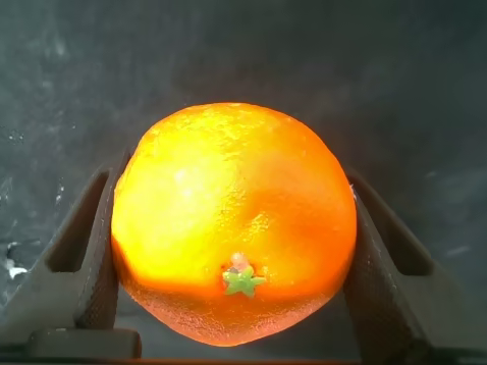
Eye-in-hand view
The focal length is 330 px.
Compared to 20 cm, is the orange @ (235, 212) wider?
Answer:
No
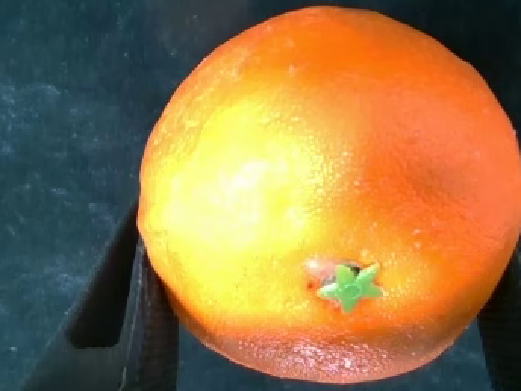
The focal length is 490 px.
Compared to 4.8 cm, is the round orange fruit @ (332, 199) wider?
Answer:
Yes
